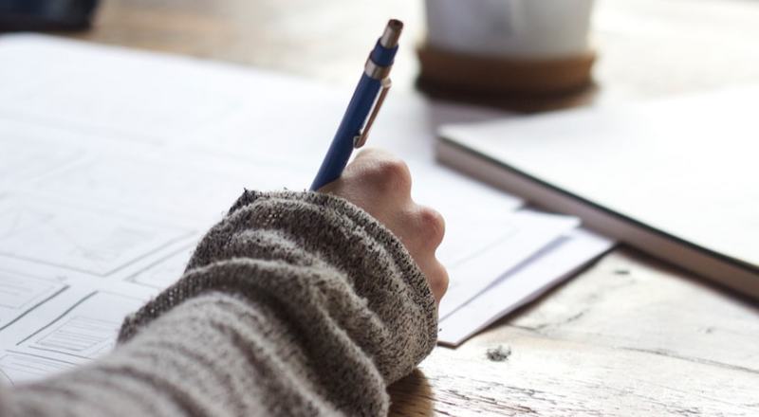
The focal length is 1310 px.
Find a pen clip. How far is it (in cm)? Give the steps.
Position in the image: (372, 116)
Edge pixels: (356, 148), (389, 78)
Size in the image = √((389 − 356)² + (148 − 78)²) = 77 px
Real size ≈ 3.1 cm
Depth = focal length × real size ÷ size in the image = 1310 × 3.1 ÷ 77 = 52.7 cm
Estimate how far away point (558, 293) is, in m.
0.580
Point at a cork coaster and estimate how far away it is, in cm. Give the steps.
Position in the image: (506, 80)
Edge pixels: (418, 76), (593, 85)
Size in the image = √((593 − 418)² + (85 − 76)²) = 175 px
Real size ≈ 11.6 cm
Depth = focal length × real size ÷ size in the image = 1310 × 11.6 ÷ 175 = 86.8 cm
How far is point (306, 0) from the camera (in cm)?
119.9
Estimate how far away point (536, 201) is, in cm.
67.3
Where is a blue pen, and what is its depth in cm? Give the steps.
Position in the image: (361, 106)
Edge pixels: (314, 190), (399, 21)
Size in the image = √((399 − 314)² + (190 − 21)²) = 189 px
Real size ≈ 7.5 cm
Depth = focal length × real size ÷ size in the image = 1310 × 7.5 ÷ 189 = 52.0 cm
